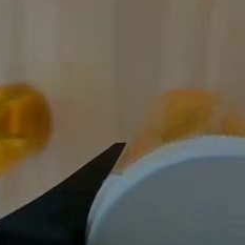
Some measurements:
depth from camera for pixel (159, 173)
approximately 5.7 cm

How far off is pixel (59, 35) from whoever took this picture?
approximately 17.4 cm

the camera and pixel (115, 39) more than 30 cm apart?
nope

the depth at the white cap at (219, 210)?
approximately 5.6 cm

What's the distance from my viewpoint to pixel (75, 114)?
approximately 18.2 cm

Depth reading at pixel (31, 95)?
approximately 17.8 cm

